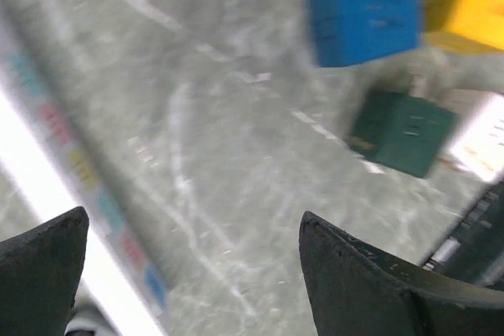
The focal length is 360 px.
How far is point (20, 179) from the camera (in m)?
0.239
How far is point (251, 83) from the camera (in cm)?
31.0
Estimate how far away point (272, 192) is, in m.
0.341
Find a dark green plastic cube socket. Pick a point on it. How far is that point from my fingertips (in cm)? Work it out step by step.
Where the fingertips would meet: pixel (193, 215), depth ≈ 14.9 cm
Dark green plastic cube socket: pixel (403, 126), depth ≈ 27.2 cm
Forward = object depth - fingertip depth = 27.2 - 14.9 = 12.3 cm
Right of the fingertips ≈ 15.8 cm
Down from the fingertips ≈ -5.4 cm
Straight-line distance = sqrt(forward^2 + right^2 + down^2) = sqrt(12.3^2 + 15.8^2 + (-5.4)^2) = 20.7 cm
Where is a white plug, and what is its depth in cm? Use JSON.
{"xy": [494, 135], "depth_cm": 27.8}
